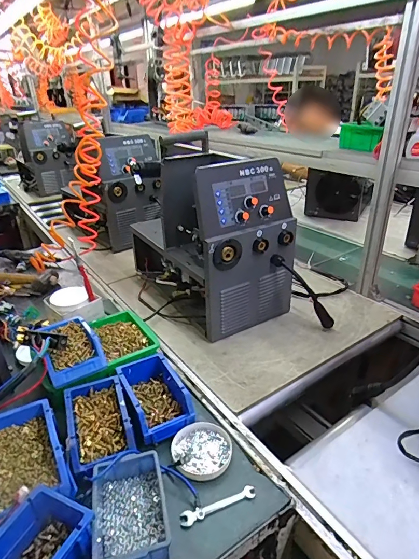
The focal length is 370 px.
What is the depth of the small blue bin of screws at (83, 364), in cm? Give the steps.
Edge pixels: (59, 321), (81, 380)
Physical span across the line of sight ~ 13.1 cm
Span in the image = sqrt((81 - 59)**2 + (380 - 321)**2) = 63 px
Distance = focal length * physical span / span in the image = 370 * 13.1 / 63 = 76.9 cm
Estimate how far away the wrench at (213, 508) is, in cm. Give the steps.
Edge pixels: (180, 522), (254, 489)
Physical span across the line of sight ~ 12.8 cm
Span in the image = sqrt((254 - 180)**2 + (522 - 489)**2) = 81 px
Distance = focal length * physical span / span in the image = 370 * 12.8 / 81 = 58.5 cm
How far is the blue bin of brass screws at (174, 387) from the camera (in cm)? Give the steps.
Edge pixels: (142, 358), (171, 437)
Physical span across the line of sight ~ 16.6 cm
Span in the image = sqrt((171 - 142)**2 + (437 - 358)**2) = 84 px
Distance = focal length * physical span / span in the image = 370 * 16.6 / 84 = 73.1 cm
